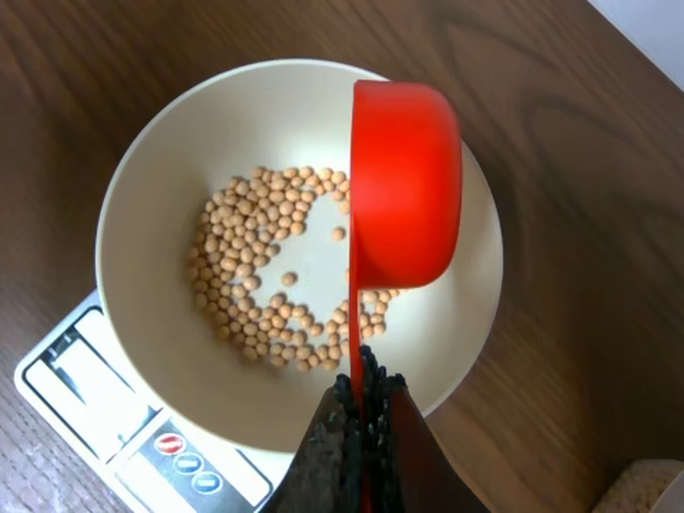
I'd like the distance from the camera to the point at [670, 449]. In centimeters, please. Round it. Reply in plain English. The range from the camera to the point at [670, 449] is 30 cm.
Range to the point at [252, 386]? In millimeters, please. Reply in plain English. The point at [252, 386] lies at roughly 222 mm from the camera.
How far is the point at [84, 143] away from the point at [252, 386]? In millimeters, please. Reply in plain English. A string stretched from the point at [84, 143] to the point at [252, 386] would measure 190 mm.
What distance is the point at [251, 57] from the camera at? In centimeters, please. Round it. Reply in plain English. Relative to the camera, the point at [251, 57] sits at a depth of 31 cm.
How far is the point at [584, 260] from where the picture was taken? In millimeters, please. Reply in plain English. The point at [584, 260] has a depth from the camera of 317 mm.
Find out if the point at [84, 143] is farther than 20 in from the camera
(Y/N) N
